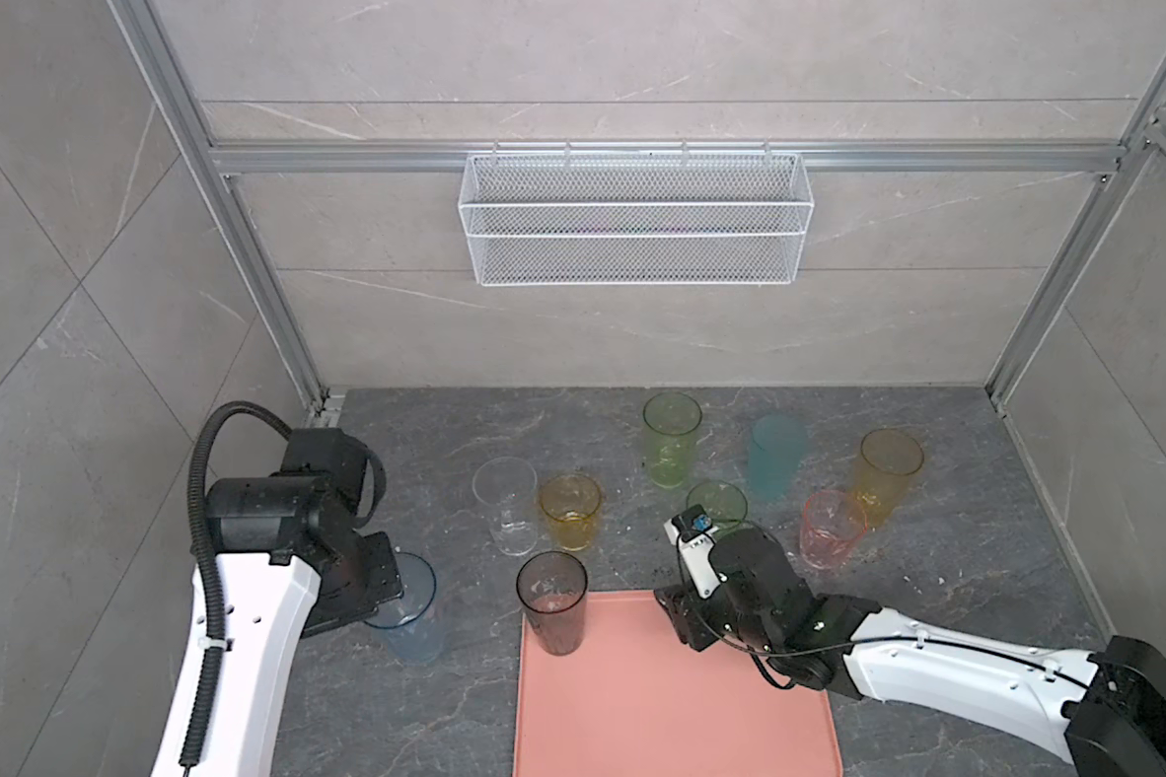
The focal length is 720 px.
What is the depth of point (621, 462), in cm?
114.0
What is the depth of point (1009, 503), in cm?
109.2
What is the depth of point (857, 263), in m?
1.092
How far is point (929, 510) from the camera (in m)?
1.084
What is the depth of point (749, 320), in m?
1.172
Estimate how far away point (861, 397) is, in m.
1.245
